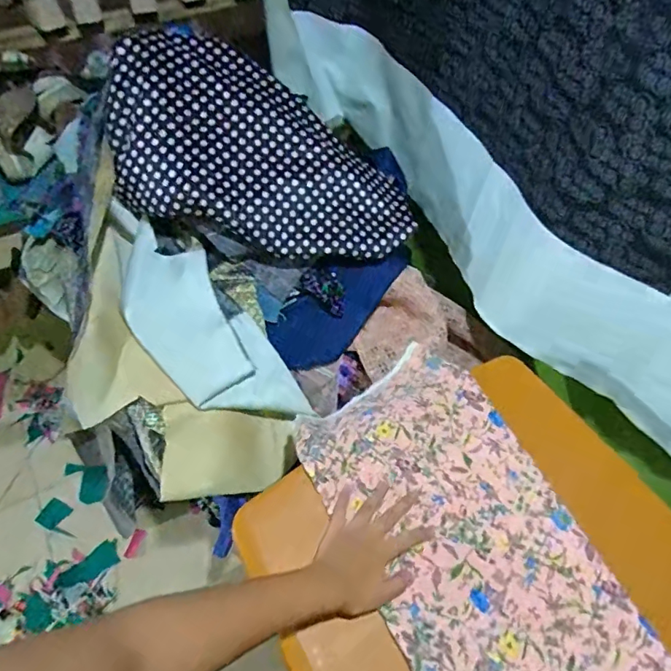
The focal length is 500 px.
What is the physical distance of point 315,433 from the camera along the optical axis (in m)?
0.672

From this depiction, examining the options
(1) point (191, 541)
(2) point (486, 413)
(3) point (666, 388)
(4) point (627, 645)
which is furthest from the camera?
(1) point (191, 541)

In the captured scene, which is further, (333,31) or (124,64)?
(333,31)

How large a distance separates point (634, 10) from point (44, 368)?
5.120ft

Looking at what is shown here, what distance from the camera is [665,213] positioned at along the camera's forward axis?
584 mm

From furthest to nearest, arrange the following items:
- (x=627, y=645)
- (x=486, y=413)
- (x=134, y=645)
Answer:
(x=486, y=413) > (x=627, y=645) > (x=134, y=645)

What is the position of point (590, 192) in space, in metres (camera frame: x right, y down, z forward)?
(0.317, -0.178, 0.625)

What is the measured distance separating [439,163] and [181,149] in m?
0.500

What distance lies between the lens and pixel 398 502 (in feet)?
1.962

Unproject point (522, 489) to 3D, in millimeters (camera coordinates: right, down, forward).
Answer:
(228, 188, 612)

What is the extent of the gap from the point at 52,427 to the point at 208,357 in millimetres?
826

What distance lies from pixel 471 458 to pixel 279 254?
0.430 meters

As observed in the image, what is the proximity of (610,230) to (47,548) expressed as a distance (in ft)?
4.729

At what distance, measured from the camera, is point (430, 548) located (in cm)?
57.5

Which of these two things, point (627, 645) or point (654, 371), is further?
point (654, 371)

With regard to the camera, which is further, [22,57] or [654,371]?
[22,57]

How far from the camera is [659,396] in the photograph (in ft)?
2.441

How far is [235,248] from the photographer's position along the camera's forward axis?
0.819m

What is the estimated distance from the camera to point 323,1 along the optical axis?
3.249 feet

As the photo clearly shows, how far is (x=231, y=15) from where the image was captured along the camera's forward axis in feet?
4.419

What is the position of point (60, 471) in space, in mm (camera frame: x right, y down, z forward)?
(-731, 361, 1334)

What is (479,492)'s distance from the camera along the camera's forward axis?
612 millimetres

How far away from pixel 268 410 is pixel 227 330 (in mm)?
150
